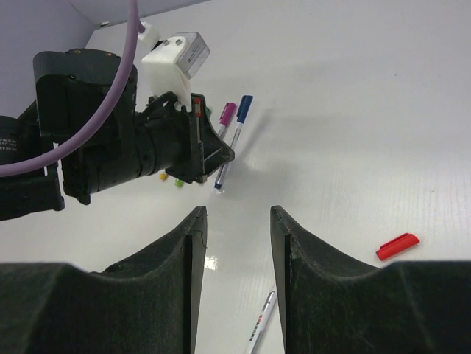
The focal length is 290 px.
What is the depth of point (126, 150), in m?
0.248
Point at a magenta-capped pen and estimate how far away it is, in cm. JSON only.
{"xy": [229, 110], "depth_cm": 45.9}
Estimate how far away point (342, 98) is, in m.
0.393
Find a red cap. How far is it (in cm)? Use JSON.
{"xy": [406, 240], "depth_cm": 28.8}
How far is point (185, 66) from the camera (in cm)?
27.2
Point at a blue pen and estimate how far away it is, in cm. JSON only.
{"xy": [246, 102], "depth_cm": 41.9}
